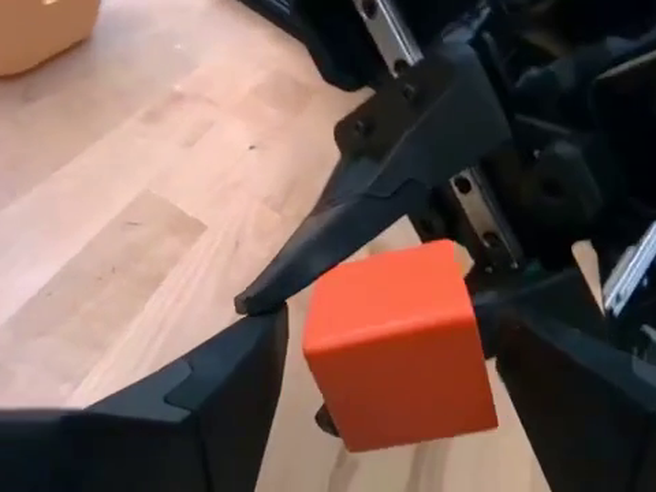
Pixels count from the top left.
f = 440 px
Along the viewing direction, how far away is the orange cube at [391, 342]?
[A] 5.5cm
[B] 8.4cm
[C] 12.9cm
[B] 8.4cm
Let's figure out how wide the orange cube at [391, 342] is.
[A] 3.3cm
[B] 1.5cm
[A] 3.3cm
